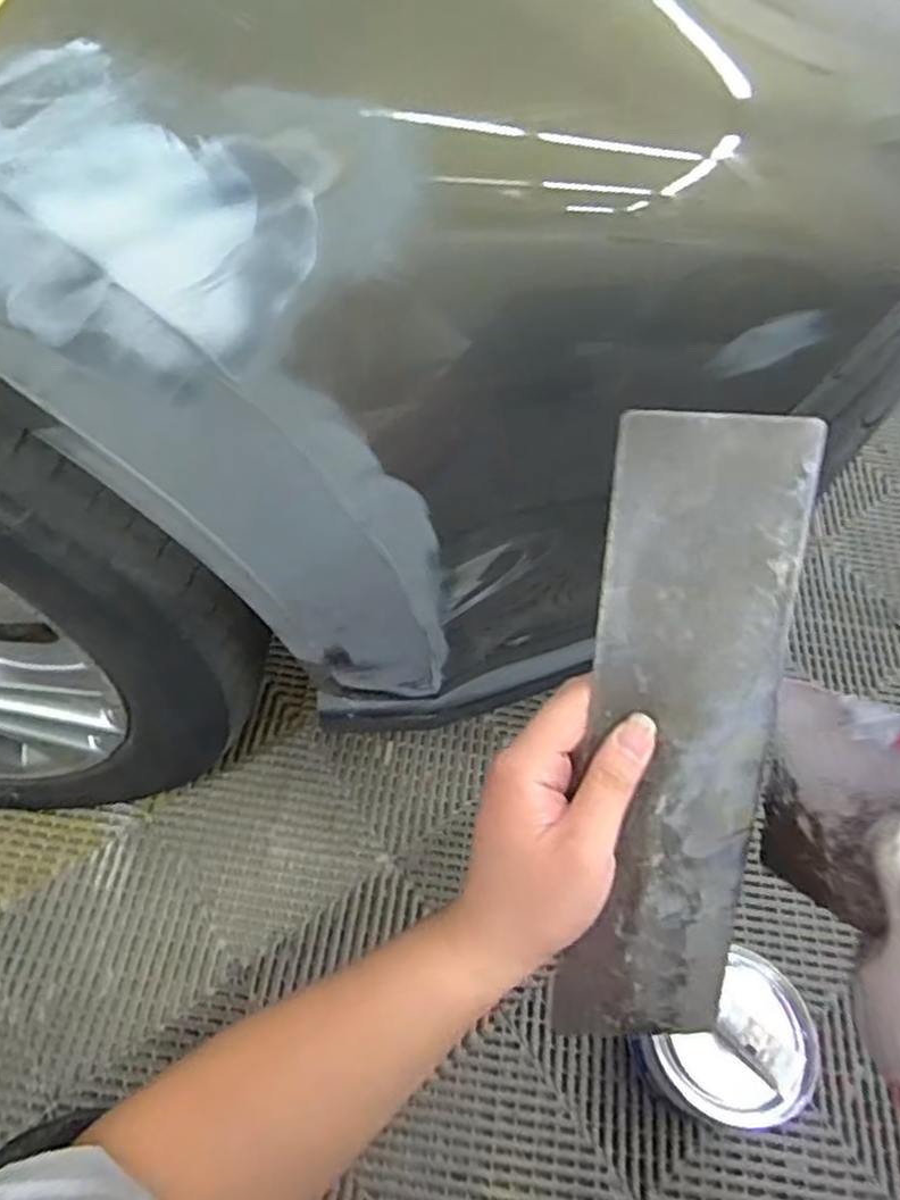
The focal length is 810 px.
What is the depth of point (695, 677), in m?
0.368
